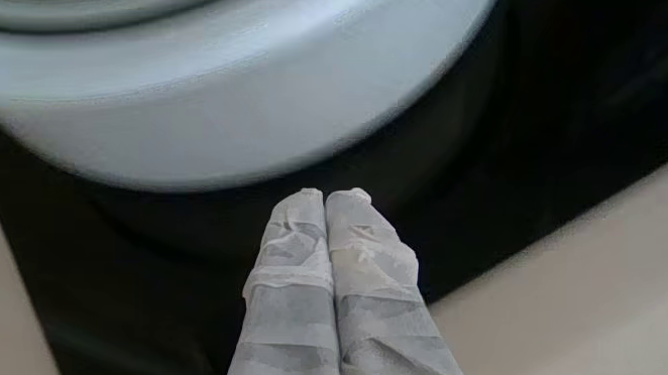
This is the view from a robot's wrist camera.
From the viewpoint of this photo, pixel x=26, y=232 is 0.336 m away.
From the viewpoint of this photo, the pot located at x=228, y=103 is 0.248 m away.
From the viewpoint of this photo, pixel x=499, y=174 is 0.317 m away.
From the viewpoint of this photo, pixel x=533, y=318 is 0.289 m away.
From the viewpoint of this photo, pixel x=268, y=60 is 0.230 m away.
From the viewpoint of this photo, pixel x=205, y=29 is 0.216 m away.
